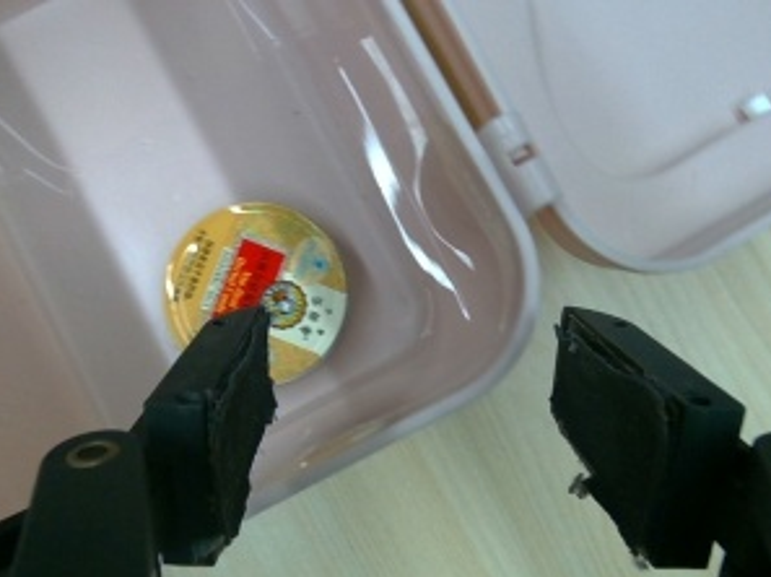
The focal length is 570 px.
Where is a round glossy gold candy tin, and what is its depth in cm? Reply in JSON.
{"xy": [255, 256], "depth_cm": 21.3}
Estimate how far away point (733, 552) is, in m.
0.066
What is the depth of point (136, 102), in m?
0.239
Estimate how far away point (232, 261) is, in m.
0.213
